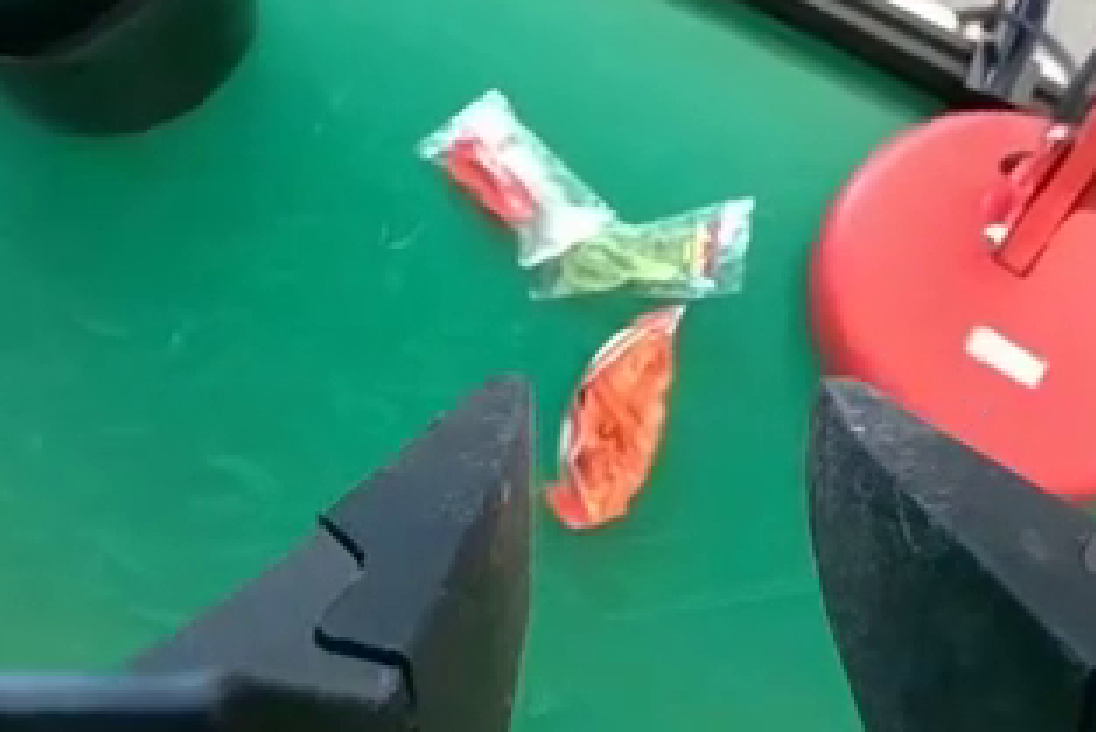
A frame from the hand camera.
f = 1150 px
<question>From the image, estimate how long the red-orange packet at (x=614, y=418) really is. Give it in mm.</question>
<answer>72 mm</answer>
<question>How wide is the red-orange packet at (x=614, y=418), for grasping purposes? Give it in mm.</question>
<answer>30 mm</answer>
<question>Give the depth of the red-orange packet at (x=614, y=418) relative to the camera. Give it in mm.</question>
<answer>371 mm</answer>
